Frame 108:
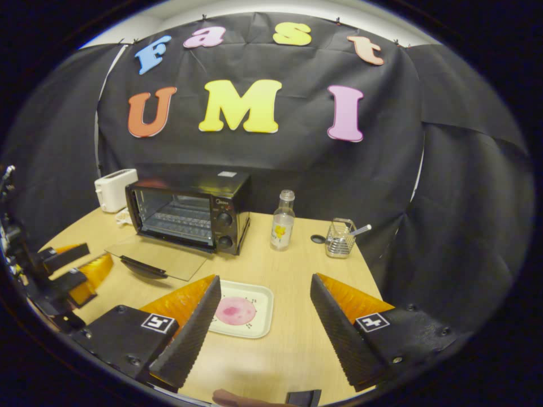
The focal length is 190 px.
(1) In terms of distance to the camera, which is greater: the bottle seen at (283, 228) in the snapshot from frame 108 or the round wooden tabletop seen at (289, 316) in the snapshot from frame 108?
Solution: The bottle is deeper.
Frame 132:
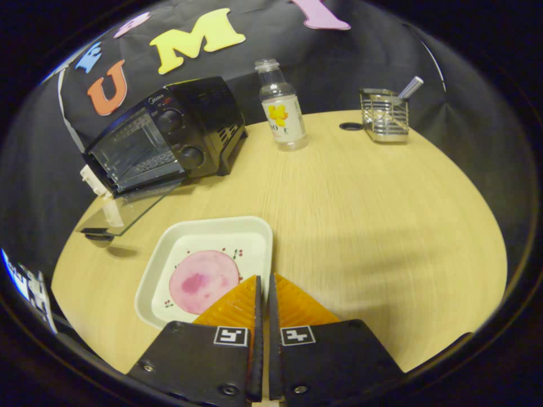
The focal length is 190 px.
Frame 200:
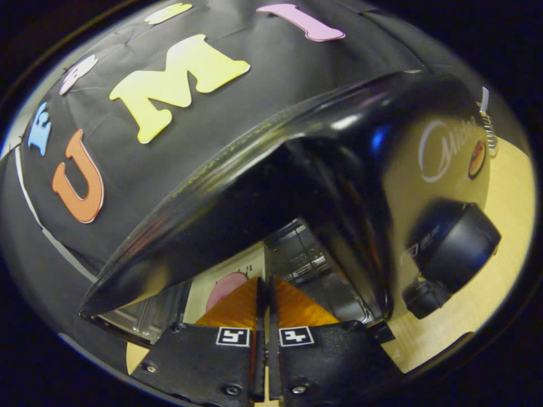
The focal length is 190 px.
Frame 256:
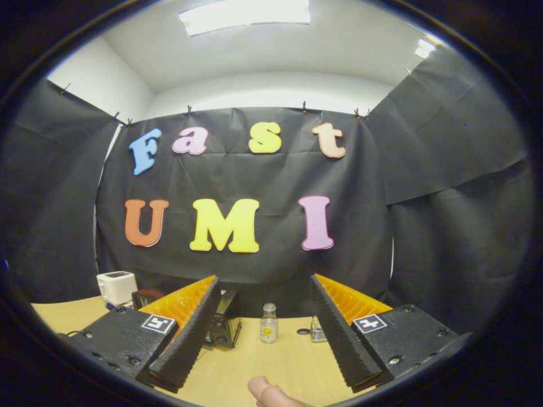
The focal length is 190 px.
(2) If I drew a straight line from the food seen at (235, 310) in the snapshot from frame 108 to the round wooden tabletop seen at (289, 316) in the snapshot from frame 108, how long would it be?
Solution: Somewhere around 115 millimetres.
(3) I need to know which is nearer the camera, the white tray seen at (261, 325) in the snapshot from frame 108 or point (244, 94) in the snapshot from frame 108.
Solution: The white tray seen at (261, 325) in the snapshot from frame 108 is closest.
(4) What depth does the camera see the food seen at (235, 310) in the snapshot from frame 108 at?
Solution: It's 310 millimetres away.
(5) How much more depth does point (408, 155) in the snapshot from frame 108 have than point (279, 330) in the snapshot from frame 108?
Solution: Point (408, 155) in the snapshot from frame 108 is farther by 423 millimetres.
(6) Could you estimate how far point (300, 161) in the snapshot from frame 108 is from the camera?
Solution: About 779 millimetres from the camera.
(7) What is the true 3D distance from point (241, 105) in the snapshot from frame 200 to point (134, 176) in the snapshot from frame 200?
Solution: About 351 millimetres, straight-line.
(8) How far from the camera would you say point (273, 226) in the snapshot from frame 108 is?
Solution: Roughly 534 millimetres from the viewpoint.
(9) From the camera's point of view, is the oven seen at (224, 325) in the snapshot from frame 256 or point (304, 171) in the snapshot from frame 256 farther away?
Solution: Point (304, 171) in the snapshot from frame 256 is further away.
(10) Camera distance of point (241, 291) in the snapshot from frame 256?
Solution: Looks like 809 millimetres.
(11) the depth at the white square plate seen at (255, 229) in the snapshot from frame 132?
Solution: 186 millimetres or so.
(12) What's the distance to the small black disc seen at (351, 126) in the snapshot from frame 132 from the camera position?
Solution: I'd estimate 353 millimetres.
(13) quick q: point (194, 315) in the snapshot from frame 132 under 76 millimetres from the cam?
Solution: No
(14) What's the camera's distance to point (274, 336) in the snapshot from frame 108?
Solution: Estimated at 262 millimetres.
